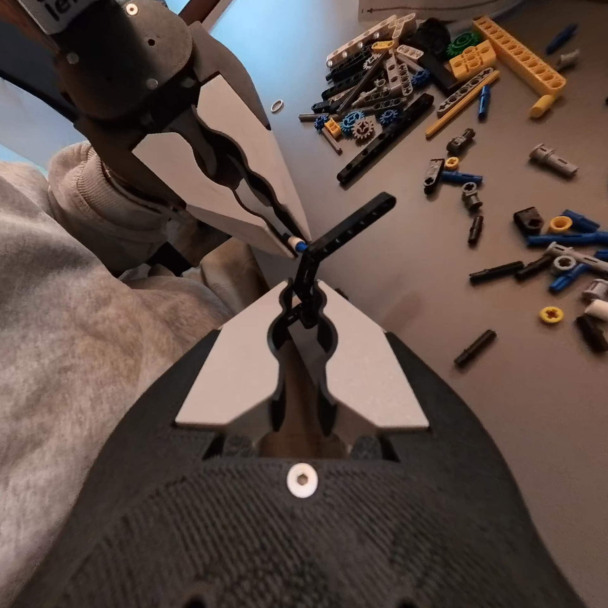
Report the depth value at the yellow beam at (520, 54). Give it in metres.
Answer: 0.163 metres, roughly.
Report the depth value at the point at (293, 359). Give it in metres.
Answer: 0.194 metres, roughly.
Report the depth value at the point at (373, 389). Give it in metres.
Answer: 0.073 metres, roughly.
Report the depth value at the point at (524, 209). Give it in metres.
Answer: 0.142 metres, roughly.
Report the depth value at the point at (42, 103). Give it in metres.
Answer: 3.020 metres, roughly.
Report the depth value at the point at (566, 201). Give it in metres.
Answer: 0.134 metres, roughly.
